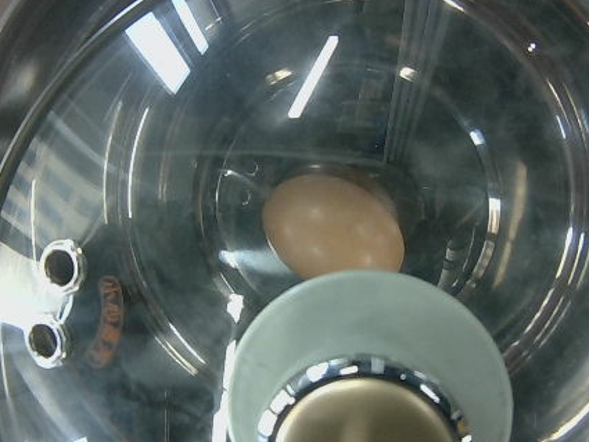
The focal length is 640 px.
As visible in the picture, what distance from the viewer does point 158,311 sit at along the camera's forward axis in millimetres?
262

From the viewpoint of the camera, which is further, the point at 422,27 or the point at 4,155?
the point at 422,27

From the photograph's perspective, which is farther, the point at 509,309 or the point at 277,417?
the point at 509,309

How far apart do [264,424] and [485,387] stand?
0.177ft

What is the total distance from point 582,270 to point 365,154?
10.0 cm

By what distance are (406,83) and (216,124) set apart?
0.260 feet

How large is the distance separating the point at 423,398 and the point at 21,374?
13.7 cm

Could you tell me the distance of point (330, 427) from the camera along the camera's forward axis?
0.133 meters

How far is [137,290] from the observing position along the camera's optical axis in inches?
9.92

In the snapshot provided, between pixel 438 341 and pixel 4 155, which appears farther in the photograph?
pixel 4 155

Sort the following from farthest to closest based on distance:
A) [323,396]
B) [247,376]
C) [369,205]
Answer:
[369,205] → [247,376] → [323,396]

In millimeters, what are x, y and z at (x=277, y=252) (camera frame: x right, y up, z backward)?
(-7, -14, -272)

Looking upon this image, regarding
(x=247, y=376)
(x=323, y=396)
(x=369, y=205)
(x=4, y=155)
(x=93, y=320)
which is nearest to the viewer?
(x=323, y=396)

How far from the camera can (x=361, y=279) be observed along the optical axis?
150 mm

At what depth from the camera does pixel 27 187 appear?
0.664ft

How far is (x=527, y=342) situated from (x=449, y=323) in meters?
0.124

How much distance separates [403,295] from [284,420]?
4.0 cm

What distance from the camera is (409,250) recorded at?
0.907 ft

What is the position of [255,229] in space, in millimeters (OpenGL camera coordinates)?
(-17, -4, -281)

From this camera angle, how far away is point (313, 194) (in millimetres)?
262

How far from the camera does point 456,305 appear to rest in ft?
0.494

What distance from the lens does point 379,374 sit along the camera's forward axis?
133 mm

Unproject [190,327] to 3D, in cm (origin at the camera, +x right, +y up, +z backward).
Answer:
(-4.4, -4.6, -27.4)
